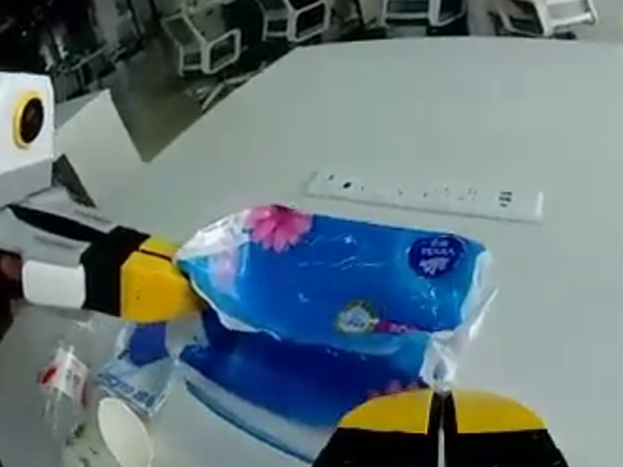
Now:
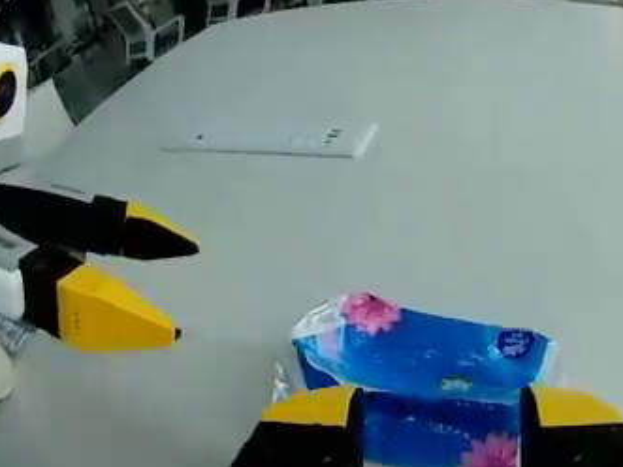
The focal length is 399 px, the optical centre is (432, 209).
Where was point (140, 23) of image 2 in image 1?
[195, 35]
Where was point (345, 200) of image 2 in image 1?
[540, 271]
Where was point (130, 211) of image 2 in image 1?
moved
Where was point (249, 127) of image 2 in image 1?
[402, 180]
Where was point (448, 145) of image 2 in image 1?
[614, 217]
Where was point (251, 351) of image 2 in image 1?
hidden
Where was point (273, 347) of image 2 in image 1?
hidden
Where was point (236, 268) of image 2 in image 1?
hidden
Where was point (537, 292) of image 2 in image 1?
out of view
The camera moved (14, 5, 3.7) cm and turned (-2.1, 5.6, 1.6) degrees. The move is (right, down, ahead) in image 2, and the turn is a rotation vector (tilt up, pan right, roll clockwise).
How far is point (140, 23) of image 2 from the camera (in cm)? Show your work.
Same point in image 1: (195, 35)
Lens distortion: too large to triangulate
Depth ≈ 218.4 cm
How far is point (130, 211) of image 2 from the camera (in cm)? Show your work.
Same point in image 1: it moved, so can't triangulate
Depth ≈ 16.9 cm
